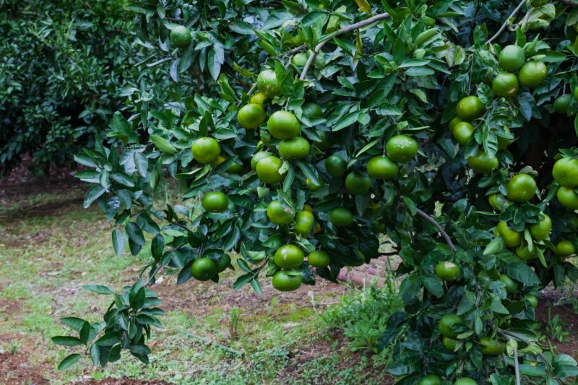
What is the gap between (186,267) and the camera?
75.4 inches

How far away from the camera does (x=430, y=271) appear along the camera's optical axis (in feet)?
5.86

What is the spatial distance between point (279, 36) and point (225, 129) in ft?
0.95

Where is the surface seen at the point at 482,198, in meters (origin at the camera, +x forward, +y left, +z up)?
(2.19, -0.70, -0.02)

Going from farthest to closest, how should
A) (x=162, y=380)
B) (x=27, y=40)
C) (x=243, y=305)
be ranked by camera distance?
(x=27, y=40), (x=243, y=305), (x=162, y=380)

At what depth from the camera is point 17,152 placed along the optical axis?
6758 millimetres

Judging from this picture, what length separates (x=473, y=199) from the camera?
2.32 m

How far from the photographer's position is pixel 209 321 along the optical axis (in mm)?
3801

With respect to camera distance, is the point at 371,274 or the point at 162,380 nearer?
the point at 162,380

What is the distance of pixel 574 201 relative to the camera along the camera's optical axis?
5.38ft

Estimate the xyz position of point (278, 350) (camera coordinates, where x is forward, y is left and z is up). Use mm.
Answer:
(3305, 57, -863)

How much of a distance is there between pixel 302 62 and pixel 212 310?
107 inches

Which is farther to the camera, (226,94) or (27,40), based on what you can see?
(27,40)

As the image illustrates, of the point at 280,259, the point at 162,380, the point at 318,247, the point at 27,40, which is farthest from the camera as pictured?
the point at 27,40

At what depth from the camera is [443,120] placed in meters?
1.72

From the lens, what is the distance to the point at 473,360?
1720mm

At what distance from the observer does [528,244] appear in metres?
1.64

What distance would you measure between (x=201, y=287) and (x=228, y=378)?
4.62ft

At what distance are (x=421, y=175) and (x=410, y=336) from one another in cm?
58

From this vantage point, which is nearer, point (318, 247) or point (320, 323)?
point (318, 247)

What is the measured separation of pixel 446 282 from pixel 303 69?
82 cm

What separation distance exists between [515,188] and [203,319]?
8.69 ft

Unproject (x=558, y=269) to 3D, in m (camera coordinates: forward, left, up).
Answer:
(2.25, -1.00, -0.29)
